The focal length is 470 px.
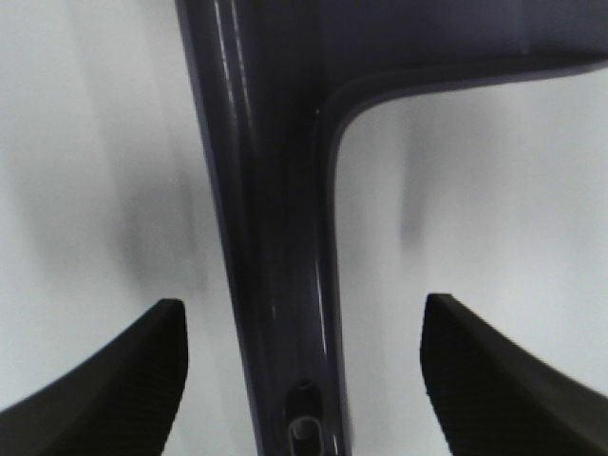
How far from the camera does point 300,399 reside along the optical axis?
0.174 meters

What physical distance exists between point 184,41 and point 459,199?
9.9cm

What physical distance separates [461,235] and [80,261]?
0.418ft

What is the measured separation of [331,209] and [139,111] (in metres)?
0.064

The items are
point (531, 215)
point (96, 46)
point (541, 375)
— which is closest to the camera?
point (541, 375)

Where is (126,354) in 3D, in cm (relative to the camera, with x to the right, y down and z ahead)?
(-3.3, 2.8, 8.9)

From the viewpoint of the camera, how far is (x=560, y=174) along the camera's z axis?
157 mm

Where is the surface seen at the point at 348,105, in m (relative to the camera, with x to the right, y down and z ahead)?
(0.013, -0.030, 0.138)

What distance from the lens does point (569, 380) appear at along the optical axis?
0.081 meters

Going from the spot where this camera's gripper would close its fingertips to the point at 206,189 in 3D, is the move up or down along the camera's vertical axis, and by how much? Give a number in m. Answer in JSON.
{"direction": "up", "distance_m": 0.037}

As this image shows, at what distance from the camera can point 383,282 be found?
6.55 inches

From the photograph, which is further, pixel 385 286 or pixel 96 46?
pixel 385 286

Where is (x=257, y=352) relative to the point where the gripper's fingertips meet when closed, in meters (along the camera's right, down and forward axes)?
(-0.015, 0.019, 0.044)

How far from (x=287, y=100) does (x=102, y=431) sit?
9.3 centimetres

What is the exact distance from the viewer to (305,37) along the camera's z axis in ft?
0.420

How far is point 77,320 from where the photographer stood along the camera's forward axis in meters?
0.161

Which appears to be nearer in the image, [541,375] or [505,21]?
[541,375]

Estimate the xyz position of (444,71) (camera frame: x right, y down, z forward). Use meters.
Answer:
(0.041, -0.039, 0.137)

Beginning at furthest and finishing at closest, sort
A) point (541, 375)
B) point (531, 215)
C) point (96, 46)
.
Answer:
point (531, 215) → point (96, 46) → point (541, 375)

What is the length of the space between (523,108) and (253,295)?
0.105 metres

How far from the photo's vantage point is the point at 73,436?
0.213 feet

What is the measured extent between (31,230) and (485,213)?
0.482 ft

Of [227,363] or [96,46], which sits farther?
[227,363]

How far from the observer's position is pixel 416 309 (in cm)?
17.2

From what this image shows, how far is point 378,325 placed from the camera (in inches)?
6.82

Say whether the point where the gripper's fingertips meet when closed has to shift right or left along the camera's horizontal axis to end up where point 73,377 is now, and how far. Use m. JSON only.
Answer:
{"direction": "left", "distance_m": 0.039}

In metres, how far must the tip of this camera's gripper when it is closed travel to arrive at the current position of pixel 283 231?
0.037
